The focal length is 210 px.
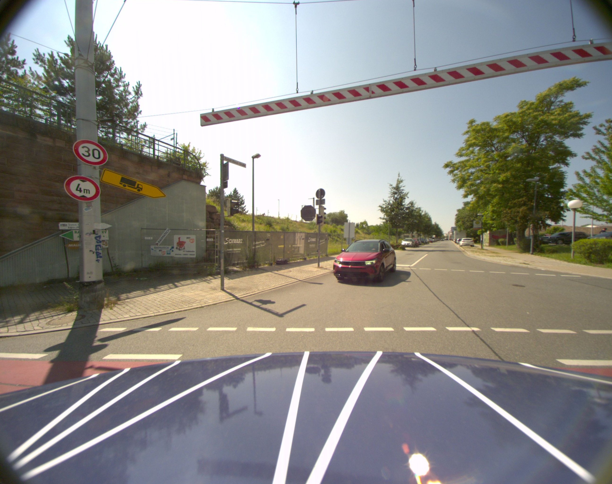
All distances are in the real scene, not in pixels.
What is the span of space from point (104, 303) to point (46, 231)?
4779mm

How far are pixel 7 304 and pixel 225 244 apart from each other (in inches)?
244

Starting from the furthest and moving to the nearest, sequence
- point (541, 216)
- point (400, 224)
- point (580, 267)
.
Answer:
1. point (400, 224)
2. point (541, 216)
3. point (580, 267)

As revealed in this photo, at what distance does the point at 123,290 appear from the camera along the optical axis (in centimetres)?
723

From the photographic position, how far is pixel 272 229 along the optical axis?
28734 millimetres

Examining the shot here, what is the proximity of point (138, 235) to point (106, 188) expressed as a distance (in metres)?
5.62

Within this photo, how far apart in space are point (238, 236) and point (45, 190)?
6.81 metres

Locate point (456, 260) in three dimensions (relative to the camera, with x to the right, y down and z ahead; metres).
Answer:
(10.84, 1.17, 15.54)

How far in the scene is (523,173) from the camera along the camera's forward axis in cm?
1919

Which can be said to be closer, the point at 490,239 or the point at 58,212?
the point at 58,212

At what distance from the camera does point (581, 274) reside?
911cm

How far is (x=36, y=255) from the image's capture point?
7443 millimetres

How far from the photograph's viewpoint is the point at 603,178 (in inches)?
492

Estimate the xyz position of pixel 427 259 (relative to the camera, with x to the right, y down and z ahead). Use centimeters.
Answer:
(954, 118, 1711)

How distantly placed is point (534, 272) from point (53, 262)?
20.0 meters

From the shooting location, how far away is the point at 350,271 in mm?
8147

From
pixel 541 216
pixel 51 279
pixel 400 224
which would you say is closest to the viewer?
pixel 51 279

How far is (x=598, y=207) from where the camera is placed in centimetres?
1315

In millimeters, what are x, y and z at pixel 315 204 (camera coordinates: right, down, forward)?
(487, -2225, 12099)

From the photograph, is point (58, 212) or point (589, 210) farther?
point (589, 210)

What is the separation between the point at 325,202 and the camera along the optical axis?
1188cm

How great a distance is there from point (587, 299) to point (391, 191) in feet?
85.0

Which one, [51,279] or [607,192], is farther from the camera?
[607,192]
